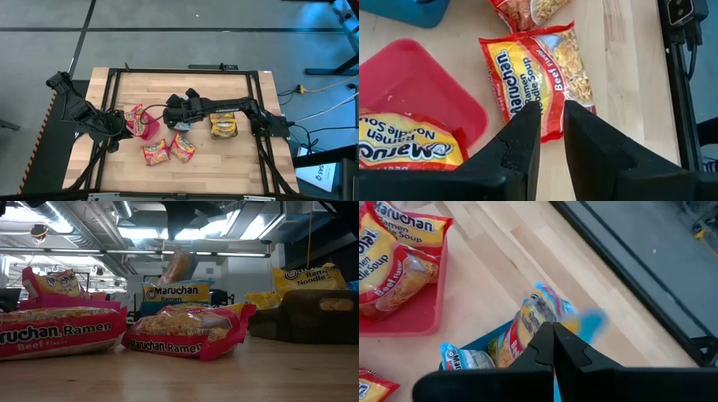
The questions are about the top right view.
- How far must the jaws travel forward to reach the level of the pink bin at (380, 90)?
1: 18.2 cm
2: 31.0 cm
- 1
- Is the pink bin at (380, 90) positioned to the left or right of the gripper in this frame?
1: right
2: left
- 2
